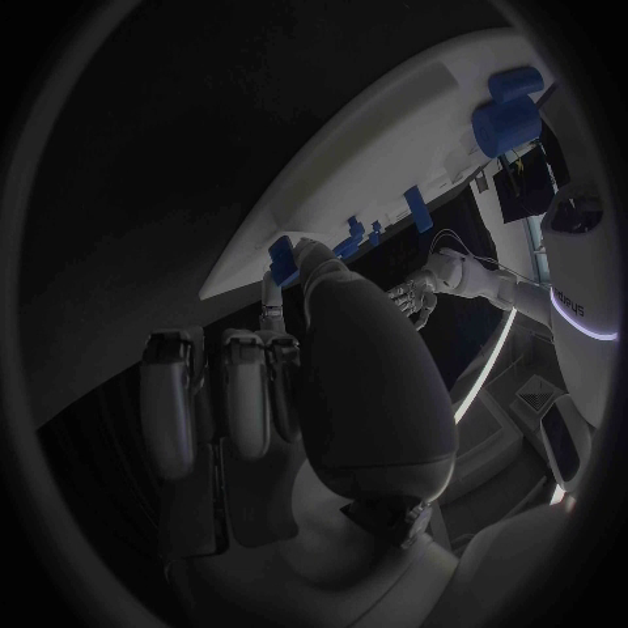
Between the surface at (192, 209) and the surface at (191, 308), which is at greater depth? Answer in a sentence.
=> Of the surface at (192, 209) and the surface at (191, 308), the one with the larger depth is the surface at (191, 308).
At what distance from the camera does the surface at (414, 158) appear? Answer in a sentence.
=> In this image, the depth of the surface at (414, 158) is roughly 8.5 centimeters.
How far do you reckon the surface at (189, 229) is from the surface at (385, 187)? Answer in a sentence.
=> Measured in 3D, the distance from the surface at (189, 229) to the surface at (385, 187) is 13.2 centimeters.
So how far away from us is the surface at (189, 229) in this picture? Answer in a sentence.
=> Seen from the camera, the surface at (189, 229) lies at a depth of 7.6 centimeters.
